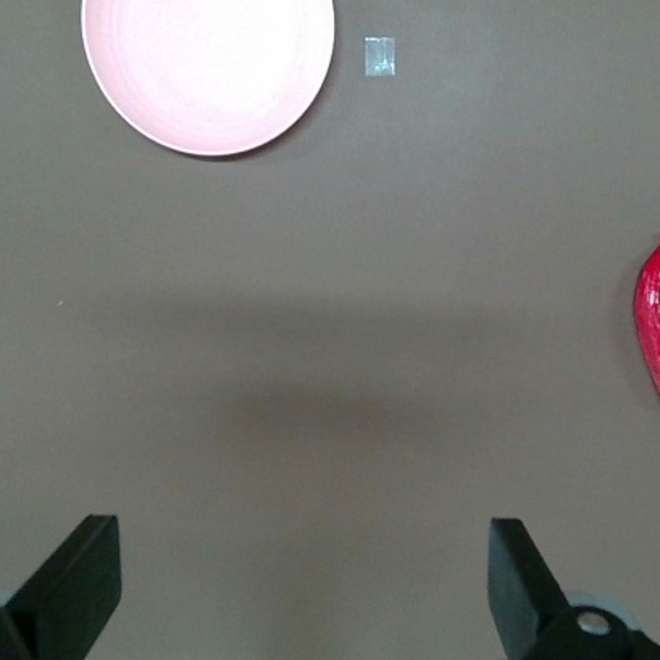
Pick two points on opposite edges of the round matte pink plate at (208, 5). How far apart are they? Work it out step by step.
Physical size ≈ 19.4 cm
Edge pixels: (83, 28), (333, 28)
Size in pixels = 333 - 83 = 250 px
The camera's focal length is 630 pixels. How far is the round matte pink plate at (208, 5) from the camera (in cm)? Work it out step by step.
Distance from the camera = focal length * physical size / size in pixels = 630 * 19.4 / 250 = 48.9 cm
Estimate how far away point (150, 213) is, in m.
0.54
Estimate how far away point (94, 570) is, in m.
0.14
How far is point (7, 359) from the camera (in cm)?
56.2
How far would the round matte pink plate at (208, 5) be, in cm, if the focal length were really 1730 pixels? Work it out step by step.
Distance from the camera = focal length * physical size / size in pixels = 1730 * 19.4 / 250 = 134.2 cm
